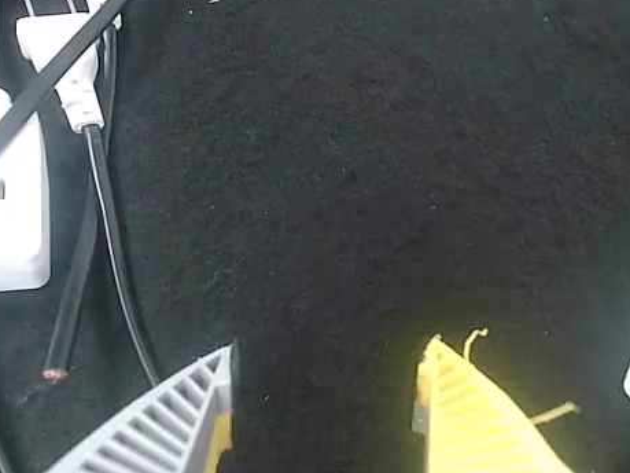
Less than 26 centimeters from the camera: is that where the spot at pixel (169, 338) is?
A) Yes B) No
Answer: A)
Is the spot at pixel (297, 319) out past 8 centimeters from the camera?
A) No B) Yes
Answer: B)
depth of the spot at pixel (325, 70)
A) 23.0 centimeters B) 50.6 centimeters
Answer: A)
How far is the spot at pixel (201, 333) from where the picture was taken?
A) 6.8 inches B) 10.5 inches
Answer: A)
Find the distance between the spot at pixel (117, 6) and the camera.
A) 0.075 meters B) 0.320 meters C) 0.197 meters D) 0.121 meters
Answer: C)
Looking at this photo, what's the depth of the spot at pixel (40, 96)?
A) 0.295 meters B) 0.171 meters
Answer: B)
